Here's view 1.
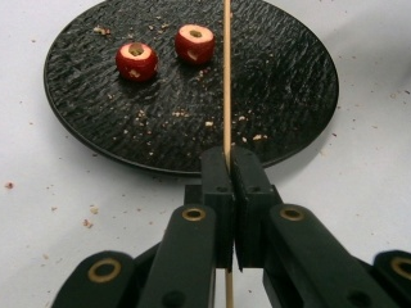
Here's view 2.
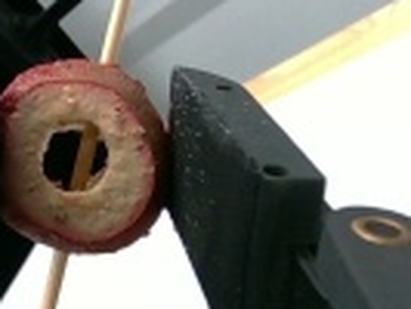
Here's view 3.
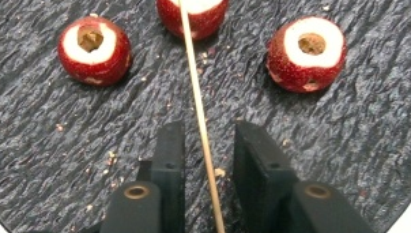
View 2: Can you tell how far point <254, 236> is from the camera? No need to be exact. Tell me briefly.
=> The camera sees point <254, 236> at a depth of 80 millimeters.
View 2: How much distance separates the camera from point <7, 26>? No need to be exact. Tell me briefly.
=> The z-distance from the camera to point <7, 26> is 1479 millimeters.
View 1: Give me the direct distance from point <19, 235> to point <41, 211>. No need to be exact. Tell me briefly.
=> The segment joining point <19, 235> and point <41, 211> has a length of 16 millimeters.
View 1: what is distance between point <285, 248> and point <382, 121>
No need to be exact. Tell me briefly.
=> Between point <285, 248> and point <382, 121>, the distance is 197 millimeters.
